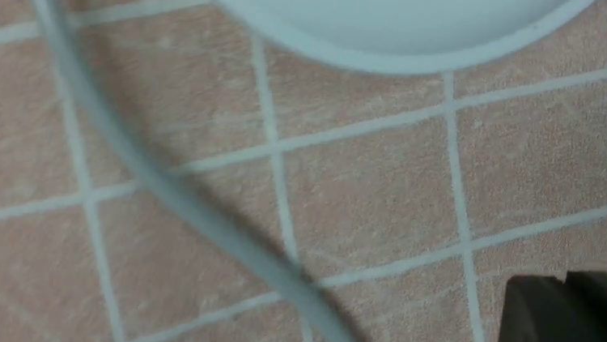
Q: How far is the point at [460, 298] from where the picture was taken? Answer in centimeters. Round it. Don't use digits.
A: Twenty-three centimetres.
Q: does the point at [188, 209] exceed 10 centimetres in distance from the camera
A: Yes.
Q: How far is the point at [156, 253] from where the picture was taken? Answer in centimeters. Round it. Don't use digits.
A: Twenty centimetres.
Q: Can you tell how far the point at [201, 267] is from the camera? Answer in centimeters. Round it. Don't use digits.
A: Twenty centimetres.
